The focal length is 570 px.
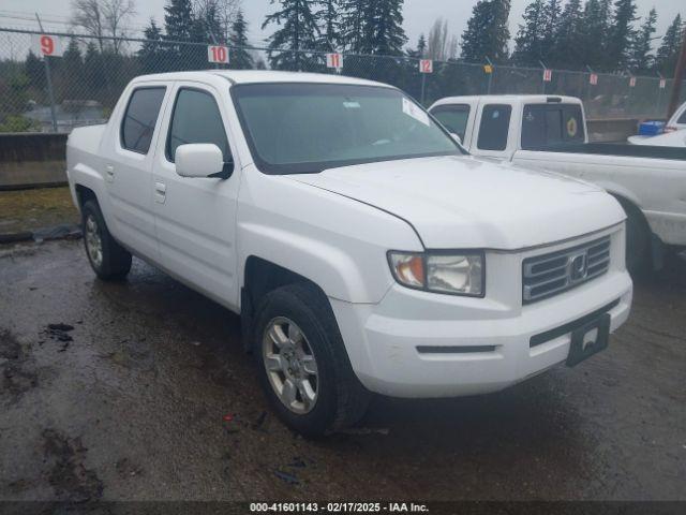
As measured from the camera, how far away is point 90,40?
10.8 m

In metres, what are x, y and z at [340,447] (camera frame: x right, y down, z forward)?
(-0.01, 1.02, 3.04)

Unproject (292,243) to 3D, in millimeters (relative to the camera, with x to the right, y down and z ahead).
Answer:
(-258, -73, 2877)

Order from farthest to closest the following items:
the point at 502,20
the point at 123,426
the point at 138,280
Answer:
the point at 502,20 > the point at 138,280 > the point at 123,426

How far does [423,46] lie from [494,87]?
2838 centimetres

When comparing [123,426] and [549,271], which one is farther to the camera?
[123,426]

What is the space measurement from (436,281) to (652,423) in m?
1.79

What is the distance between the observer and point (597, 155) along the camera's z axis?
5.32 m

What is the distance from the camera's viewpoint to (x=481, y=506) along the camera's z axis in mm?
2627

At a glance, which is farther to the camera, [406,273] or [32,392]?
[32,392]

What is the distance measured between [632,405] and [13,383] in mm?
3917

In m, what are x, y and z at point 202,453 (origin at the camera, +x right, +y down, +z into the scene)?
(-0.74, 1.03, 2.99)

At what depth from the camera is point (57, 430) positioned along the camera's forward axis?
3.16m

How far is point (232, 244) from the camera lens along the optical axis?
11.0ft

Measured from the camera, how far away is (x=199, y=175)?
10.6 ft

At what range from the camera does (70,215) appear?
8.02 metres

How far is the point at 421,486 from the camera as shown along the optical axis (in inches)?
108

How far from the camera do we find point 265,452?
3002mm

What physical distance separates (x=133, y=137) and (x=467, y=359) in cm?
342

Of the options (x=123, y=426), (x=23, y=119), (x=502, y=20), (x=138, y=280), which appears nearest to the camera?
(x=123, y=426)

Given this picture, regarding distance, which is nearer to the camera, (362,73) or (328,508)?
(328,508)

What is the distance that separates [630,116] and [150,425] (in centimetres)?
2611

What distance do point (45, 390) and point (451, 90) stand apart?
16.1 metres
